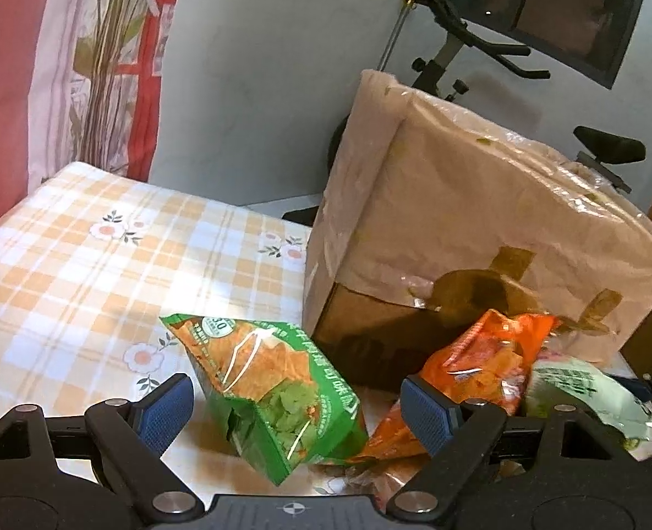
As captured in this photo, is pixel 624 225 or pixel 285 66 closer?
pixel 624 225

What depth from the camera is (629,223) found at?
23.7cm

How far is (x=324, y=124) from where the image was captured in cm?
161.5

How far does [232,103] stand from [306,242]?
0.931 metres

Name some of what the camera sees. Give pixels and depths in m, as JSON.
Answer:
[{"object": "orange snack bag", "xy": [479, 367], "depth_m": 0.215}, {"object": "plant", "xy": [111, 21], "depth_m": 0.465}, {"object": "green snack bag", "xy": [281, 389], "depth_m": 0.215}, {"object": "tall cardboard box", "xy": [469, 229], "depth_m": 0.245}, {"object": "table", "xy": [45, 267], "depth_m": 0.315}, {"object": "exercise bike", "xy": [469, 37], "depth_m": 1.029}]

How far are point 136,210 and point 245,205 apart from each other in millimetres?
1151

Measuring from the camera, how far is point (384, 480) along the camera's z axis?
231mm

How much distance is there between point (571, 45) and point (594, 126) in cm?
35.4

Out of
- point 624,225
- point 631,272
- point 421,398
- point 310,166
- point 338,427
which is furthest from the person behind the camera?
point 310,166

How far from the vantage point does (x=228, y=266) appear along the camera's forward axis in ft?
1.355

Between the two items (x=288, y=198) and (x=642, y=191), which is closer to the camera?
(x=642, y=191)

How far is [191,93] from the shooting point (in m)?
1.099

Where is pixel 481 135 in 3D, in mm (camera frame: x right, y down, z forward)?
(90, -75, 217)

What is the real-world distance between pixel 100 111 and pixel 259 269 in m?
0.409

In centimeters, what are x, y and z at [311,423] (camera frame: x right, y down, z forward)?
(-0.7, 8.2, 20.1)

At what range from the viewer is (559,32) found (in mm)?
1236

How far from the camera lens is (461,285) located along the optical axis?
27.0 cm

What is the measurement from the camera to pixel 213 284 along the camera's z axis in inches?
14.97
